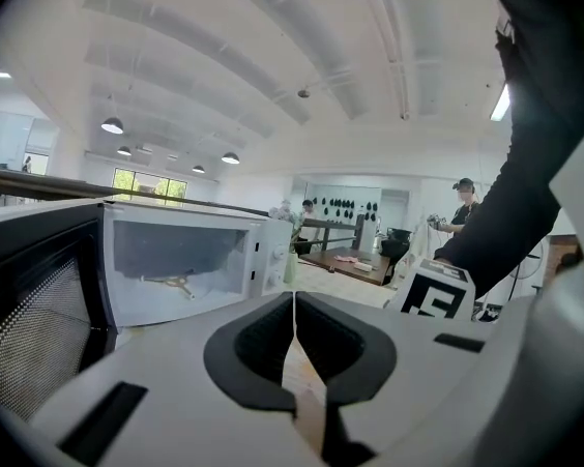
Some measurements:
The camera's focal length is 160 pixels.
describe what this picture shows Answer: A wide-angle wrist view of black gripper jaws beside an open white microwave, in a big white room with people in the background.
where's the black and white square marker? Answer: on the white block at right, next to the dark sleeve
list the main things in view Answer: gripper jaws, open microwave, dark sleeve, square marker, people, hanging lamps, windows
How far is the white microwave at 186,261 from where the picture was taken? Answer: ~18.1 inches
